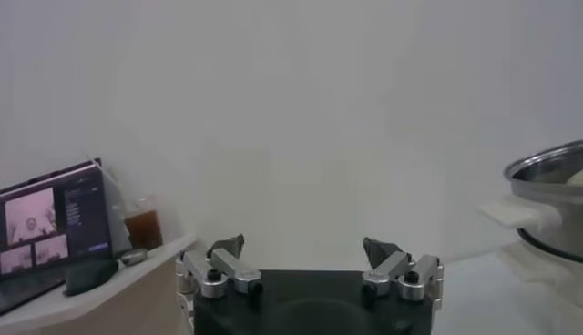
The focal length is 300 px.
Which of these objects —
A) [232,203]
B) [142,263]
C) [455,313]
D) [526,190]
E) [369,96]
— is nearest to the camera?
[526,190]

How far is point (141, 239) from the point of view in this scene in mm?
667

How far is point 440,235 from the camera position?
63.7 centimetres

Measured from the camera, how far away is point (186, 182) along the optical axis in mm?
711

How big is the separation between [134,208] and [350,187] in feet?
1.591

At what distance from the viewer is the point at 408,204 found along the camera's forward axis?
64.0cm

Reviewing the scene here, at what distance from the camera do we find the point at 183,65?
69.0 centimetres

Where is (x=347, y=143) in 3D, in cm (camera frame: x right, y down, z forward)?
(12.0, -6.3, 64.8)

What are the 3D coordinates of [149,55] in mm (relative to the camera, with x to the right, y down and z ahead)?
(-333, -273, 701)

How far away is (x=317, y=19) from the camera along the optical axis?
0.635 m

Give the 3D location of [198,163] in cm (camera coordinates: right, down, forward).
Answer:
(-21.9, -2.1, 70.3)

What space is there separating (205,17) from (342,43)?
31.3 cm

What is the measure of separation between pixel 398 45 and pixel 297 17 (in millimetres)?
220

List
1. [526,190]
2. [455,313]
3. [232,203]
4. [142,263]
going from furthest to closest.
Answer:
[232,203]
[142,263]
[455,313]
[526,190]

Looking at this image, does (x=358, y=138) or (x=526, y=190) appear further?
(x=358, y=138)

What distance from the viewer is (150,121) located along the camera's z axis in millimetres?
713

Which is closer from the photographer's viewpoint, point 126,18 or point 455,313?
point 455,313

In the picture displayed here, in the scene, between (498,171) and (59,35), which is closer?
(498,171)

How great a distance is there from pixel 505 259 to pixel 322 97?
439 mm

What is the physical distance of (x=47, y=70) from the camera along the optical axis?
0.746 meters

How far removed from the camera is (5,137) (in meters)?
0.779

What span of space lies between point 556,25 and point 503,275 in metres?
0.478

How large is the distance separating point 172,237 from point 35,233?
35.2cm
